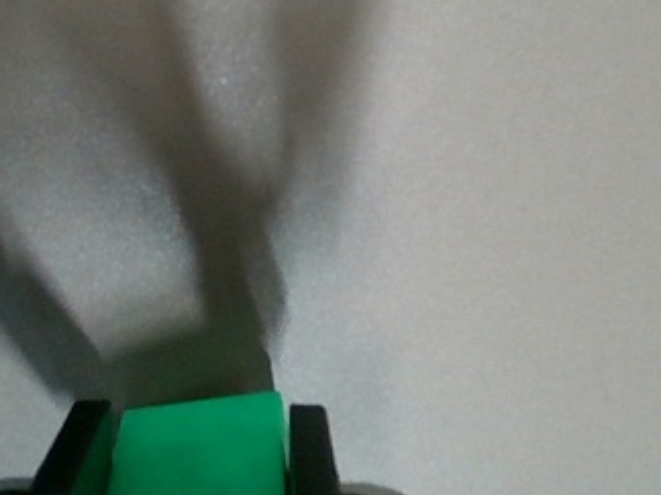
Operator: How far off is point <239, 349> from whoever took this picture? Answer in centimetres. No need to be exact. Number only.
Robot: 16
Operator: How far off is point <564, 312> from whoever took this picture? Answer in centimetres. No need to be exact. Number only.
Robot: 18
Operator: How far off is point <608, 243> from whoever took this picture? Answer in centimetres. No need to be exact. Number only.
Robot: 17
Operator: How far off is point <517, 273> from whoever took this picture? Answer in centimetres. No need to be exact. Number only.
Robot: 17
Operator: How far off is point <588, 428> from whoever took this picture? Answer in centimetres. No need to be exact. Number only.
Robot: 21
